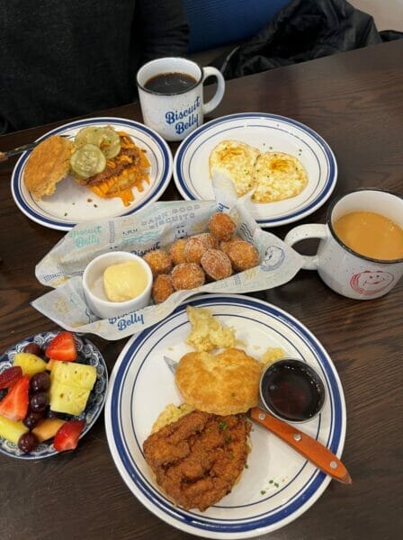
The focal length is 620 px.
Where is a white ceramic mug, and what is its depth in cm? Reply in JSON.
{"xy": [176, 103], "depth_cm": 86.2}
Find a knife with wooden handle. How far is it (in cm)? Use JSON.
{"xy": [303, 445], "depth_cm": 61.6}
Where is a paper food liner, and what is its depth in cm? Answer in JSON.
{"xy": [145, 240], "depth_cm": 76.8}
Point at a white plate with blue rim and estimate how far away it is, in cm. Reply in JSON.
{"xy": [267, 456], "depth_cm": 63.2}
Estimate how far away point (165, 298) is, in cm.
71.0
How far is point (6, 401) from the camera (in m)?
0.616
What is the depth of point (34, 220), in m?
0.810
